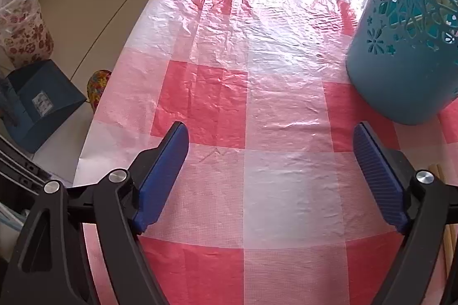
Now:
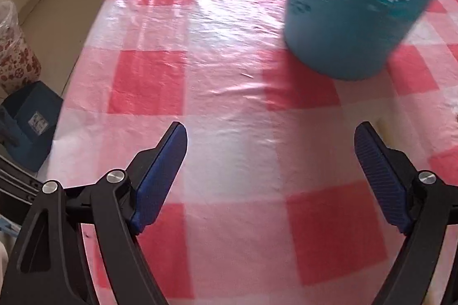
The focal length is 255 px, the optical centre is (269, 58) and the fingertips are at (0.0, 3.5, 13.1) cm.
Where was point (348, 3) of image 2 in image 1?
[435, 53]
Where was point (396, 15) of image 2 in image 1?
out of view
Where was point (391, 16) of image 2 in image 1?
out of view
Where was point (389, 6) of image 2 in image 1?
out of view
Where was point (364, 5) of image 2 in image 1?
[450, 59]
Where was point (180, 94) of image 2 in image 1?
[240, 123]
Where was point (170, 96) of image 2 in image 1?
[229, 125]
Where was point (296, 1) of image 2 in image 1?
[378, 39]
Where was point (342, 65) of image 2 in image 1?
[406, 110]
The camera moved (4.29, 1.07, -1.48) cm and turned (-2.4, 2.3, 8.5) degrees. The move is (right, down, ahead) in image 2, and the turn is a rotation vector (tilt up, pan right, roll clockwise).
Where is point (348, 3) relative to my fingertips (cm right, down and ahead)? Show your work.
Same point in image 1: (435, 53)
Lens distortion: too large to triangulate
Depth ~ 14.0 cm
Right of the camera ~ 4.6 cm
Down from the camera ~ -3.2 cm
Offset = (right, down, depth) - fingertips = (4.6, -3.2, 14.0) - (0.0, 3.5, 13.1) = (4.6, -6.7, 0.9) cm
Between the fingers? no
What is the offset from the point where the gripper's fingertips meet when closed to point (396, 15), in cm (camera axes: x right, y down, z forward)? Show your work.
Same point in image 1: out of view, so can't triangulate
Depth ~ 13.8 cm
Right of the camera ~ 7.7 cm
Down from the camera ~ -2.6 cm
Offset = (right, down, depth) - fingertips = (7.7, -2.6, 13.8) - (0.0, 3.5, 13.1) = (7.7, -6.1, 0.7) cm
Between the fingers? no
